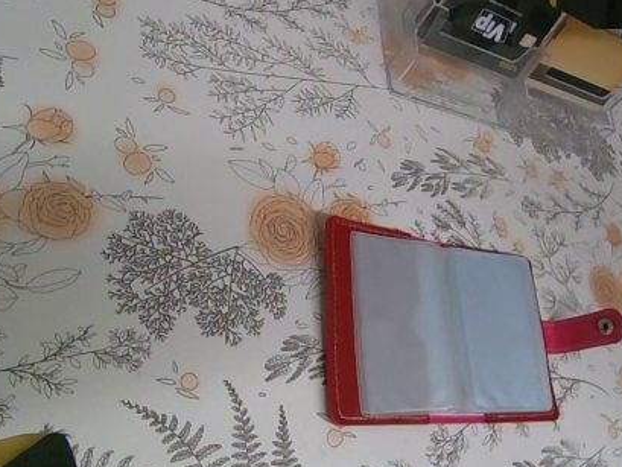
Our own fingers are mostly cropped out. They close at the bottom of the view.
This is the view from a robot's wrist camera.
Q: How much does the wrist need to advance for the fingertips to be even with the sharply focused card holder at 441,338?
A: 19.5 cm.
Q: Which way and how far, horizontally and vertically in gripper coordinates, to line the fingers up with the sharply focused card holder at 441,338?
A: Right by 4.6 cm, down by 11.4 cm.
